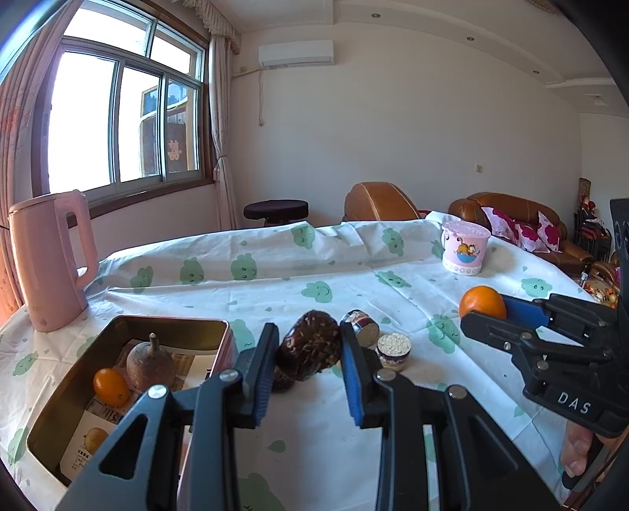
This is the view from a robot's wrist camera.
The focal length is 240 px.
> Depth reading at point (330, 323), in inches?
4.3 in
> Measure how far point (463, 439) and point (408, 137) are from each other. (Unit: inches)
106.7 in
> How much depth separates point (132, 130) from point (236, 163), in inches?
48.9 in
